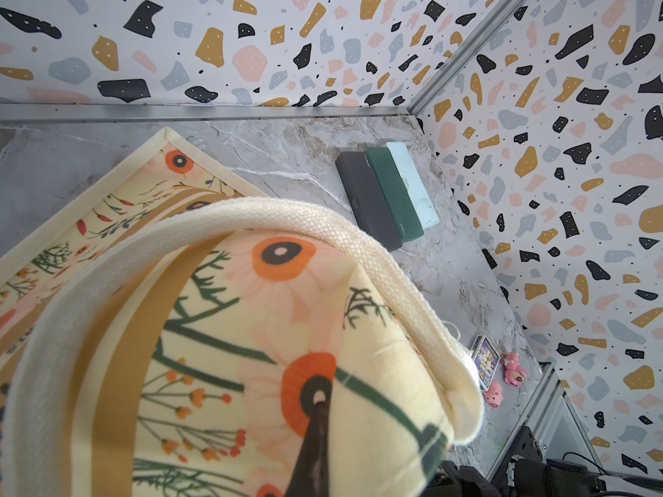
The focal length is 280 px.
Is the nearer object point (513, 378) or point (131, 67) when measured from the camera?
point (131, 67)

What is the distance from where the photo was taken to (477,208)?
0.763 metres

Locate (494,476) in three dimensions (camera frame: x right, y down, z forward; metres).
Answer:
(0.299, 0.390, 0.484)

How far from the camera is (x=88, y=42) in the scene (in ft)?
1.057

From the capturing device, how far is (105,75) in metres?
0.359

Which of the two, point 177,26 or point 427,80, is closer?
point 177,26

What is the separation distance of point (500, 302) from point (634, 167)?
353 mm

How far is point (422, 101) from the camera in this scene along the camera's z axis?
2.494 feet

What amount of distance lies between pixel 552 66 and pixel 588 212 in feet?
0.986

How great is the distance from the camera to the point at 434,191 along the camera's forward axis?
68.5 centimetres

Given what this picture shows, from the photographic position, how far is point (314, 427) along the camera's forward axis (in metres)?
0.083

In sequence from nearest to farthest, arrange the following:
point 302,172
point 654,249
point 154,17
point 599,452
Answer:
point 154,17
point 302,172
point 654,249
point 599,452

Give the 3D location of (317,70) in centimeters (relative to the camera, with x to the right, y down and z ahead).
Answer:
(-2.4, -30.0, 51.4)

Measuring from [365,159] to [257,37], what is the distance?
0.842 feet

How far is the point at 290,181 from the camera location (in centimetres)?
47.7

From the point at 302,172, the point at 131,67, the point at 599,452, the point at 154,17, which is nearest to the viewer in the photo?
the point at 154,17

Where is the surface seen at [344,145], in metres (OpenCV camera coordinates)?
(0.026, -0.194, 0.575)

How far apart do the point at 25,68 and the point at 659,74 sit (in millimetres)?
928

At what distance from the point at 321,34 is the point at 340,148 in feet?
0.577

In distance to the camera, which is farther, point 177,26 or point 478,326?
point 478,326

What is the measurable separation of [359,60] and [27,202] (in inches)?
20.89

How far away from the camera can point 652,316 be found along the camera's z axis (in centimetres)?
56.1

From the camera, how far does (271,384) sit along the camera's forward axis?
105 millimetres
